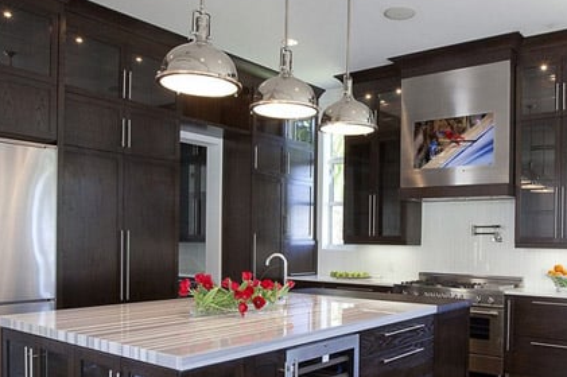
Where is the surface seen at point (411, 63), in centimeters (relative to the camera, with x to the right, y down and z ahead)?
(131, -124, 559)

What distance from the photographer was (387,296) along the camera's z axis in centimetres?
362

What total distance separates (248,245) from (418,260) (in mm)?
1875

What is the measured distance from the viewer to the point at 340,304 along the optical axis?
328 centimetres

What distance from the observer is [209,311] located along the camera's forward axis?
2807 mm

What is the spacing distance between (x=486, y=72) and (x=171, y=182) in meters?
3.07

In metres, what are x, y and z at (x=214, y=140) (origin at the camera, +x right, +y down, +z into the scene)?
(-0.72, -0.50, 6.23)

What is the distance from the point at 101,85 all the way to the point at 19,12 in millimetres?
721

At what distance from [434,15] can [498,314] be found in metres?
2.61

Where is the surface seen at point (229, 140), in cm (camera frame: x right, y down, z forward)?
(-56, -50, 618)

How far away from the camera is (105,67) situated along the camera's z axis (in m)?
4.79

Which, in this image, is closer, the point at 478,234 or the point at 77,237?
the point at 77,237

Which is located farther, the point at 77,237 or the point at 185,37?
the point at 185,37

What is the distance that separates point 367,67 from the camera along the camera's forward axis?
610 cm

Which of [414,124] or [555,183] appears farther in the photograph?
[414,124]

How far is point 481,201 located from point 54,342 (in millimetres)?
4247

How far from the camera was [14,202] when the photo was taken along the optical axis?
4077mm

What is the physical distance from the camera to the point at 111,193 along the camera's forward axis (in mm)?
4654

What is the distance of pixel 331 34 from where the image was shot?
5060mm

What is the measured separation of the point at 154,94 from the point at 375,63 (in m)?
2.34

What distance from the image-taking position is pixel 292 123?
259 inches

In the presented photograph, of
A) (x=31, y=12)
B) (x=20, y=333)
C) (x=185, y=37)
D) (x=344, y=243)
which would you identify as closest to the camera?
(x=20, y=333)

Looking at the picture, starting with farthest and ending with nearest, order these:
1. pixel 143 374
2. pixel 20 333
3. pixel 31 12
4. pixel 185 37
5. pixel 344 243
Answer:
pixel 344 243, pixel 185 37, pixel 31 12, pixel 20 333, pixel 143 374
